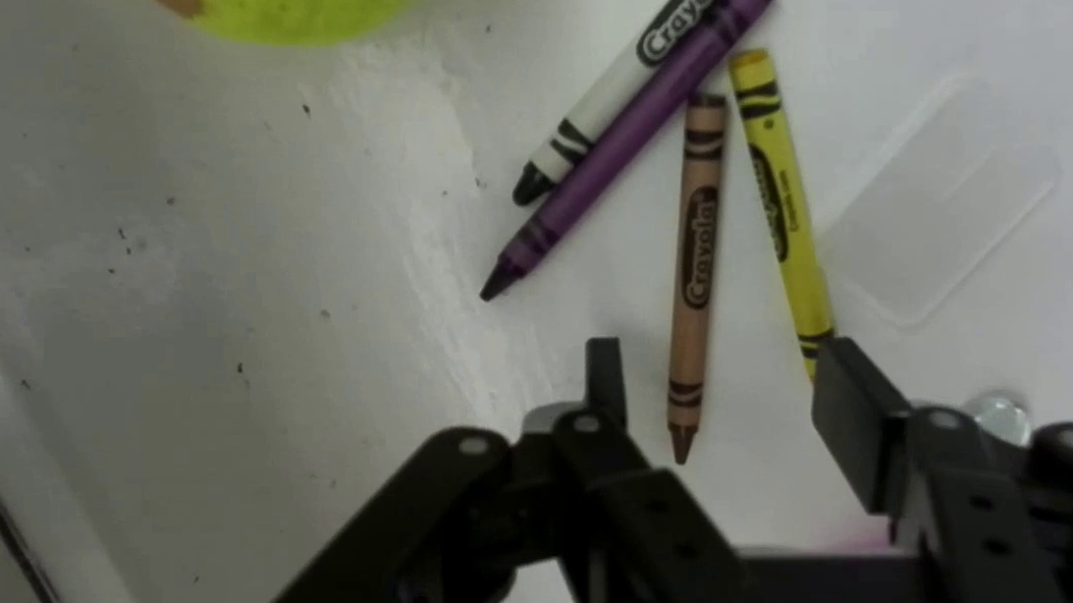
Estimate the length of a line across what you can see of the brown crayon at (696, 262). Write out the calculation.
Physical span ≈ 8.9 cm
Endpoints: (683, 464), (707, 94)
Apparent span = √((707 - 683)² + (464 - 94)²) = 371 px
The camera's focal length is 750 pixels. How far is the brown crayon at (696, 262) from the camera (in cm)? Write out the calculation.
Distance from the camera = focal length × physical span / apparent span = 750 × 8.9 / 371 = 18.0 cm
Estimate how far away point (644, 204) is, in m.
0.168
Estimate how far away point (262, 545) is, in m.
0.195
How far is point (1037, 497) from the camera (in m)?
0.115
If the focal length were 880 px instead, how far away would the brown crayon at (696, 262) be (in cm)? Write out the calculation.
Distance from the camera = focal length × physical span / apparent span = 880 × 8.9 / 371 = 21.1 cm
